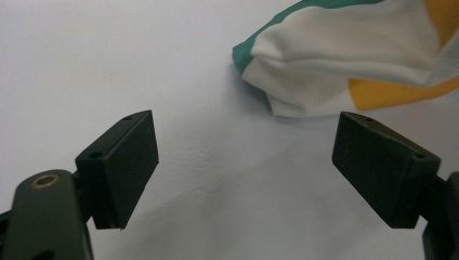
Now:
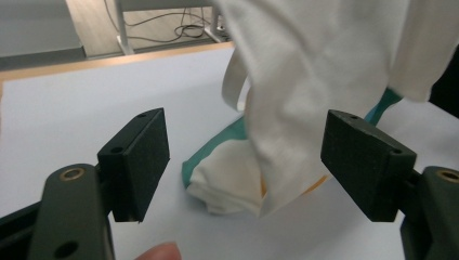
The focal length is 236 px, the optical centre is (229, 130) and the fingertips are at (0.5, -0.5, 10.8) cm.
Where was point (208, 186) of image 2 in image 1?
[279, 60]
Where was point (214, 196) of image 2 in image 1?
[288, 80]
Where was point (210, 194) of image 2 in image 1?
[280, 74]
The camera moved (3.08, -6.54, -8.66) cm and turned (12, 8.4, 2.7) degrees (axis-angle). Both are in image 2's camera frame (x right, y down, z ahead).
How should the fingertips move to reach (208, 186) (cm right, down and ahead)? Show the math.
Match in image 1: (279, 60)
Lens distortion: small
Without the rotation = (279, 60) rotated by (-12, -8.4, -2.7) degrees = (240, 111)
Parallax in y = 111 - 186 = -75 px
Pixels from centre = 111 - 130 = -19 px
Depth = (focal length · move down - pixels from centre · move ahead) / parallax = (236 · (-6.54) - (-19) · (-8.66)) / (-75) = (-1543.44 - 164.54) / (-75) = -1707.98 / (-75) = 22.8 cm
Right of the camera = (x - centre x) · depth / focal length = (208 - 229) · 22.8 / 236 = -2.0 cm
Down from the camera = (y - centre y) · depth / focal length = (186 - 130) · 22.8 / 236 = 5.4 cm
From the fingertips = (right, down, depth) - fingertips = (-2.0, 5.4, 22.8) - (0.5, -0.5, 10.8) = (-2.5, 5.9, 12.0) cm
Between the fingers? no
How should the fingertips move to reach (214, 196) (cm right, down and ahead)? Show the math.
Match in image 1: (288, 80)
Lens distortion: small
Without the rotation = (288, 80) rotated by (-12, -8.4, -2.7) degrees = (250, 129)
Parallax in y = 129 - 196 = -67 px
Pixels from centre = 129 - 130 = -1 px
Depth = (focal length · move down - pixels from centre · move ahead) / parallax = (236 · (-6.54) - (-1) · (-8.66)) / (-67) = (-1543.44 - 8.66) / (-67) = -1552.1 / (-67) = 23.2 cm
Right of the camera = (x - centre x) · depth / focal length = (214 - 229) · 23.2 / 236 = -1.5 cm
Down from the camera = (y - centre y) · depth / focal length = (196 - 130) · 23.2 / 236 = 6.5 cm
From the fingertips = (right, down, depth) - fingertips = (-1.5, 6.5, 23.2) - (0.5, -0.5, 10.8) = (-2.0, 7.0, 12.4) cm
Between the fingers? no
